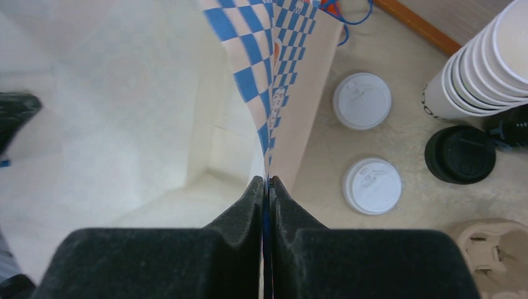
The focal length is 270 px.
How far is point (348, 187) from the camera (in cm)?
42.5
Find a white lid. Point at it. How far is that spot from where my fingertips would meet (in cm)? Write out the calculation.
Where the fingertips would meet: at (266, 181), depth ≈ 15.0 cm
White lid: at (362, 96), depth ≈ 42.3 cm
Forward = object depth - fingertip depth = 42.3 - 15.0 = 27.3 cm
Right of the fingertips ≈ 14.7 cm
Down from the fingertips ≈ -10.6 cm
Distance = √(forward² + right² + down²) = √(27.3² + 14.7² + (-10.6)²) = 32.8 cm
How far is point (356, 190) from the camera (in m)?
0.420
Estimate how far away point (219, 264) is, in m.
0.037
